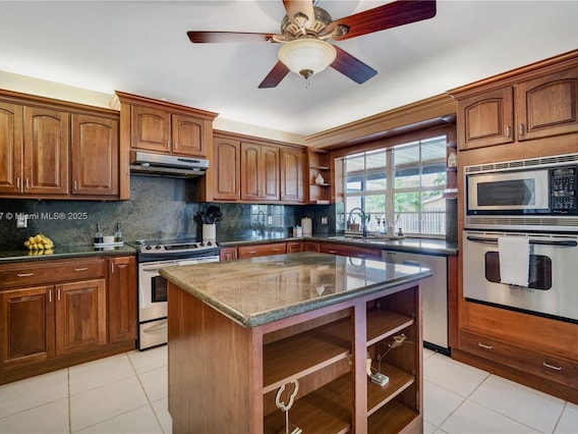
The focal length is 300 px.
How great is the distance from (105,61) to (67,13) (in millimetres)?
610

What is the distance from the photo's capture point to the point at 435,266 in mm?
2717

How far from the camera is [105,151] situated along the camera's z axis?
2.87 m

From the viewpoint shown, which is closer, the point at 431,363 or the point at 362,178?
the point at 431,363

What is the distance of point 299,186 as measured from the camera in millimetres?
4512

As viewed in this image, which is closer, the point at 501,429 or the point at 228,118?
the point at 501,429

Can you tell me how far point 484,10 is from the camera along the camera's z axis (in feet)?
6.26

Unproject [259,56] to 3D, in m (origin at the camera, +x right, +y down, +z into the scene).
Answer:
(-0.24, -1.34, 2.46)

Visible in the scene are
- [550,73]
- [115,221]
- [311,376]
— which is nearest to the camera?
[311,376]

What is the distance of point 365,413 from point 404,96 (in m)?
3.16

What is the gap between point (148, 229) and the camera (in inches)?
135

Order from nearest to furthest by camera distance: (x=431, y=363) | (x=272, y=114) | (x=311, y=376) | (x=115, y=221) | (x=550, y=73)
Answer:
(x=311, y=376) → (x=550, y=73) → (x=431, y=363) → (x=115, y=221) → (x=272, y=114)

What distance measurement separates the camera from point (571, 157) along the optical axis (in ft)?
6.63

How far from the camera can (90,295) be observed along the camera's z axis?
254 centimetres

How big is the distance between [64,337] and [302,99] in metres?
3.28

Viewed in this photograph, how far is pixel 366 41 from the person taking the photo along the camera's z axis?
2250 millimetres

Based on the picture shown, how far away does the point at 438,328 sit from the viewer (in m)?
2.71

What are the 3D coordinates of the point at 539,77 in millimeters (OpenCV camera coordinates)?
(1783, -988, 2147)

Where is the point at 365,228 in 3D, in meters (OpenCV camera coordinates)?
(1.05, 0.16, 4.07)

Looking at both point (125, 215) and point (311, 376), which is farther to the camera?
point (125, 215)

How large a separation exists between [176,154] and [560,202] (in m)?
3.35

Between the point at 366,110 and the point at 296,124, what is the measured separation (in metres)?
1.11

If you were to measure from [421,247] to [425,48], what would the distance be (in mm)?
1673
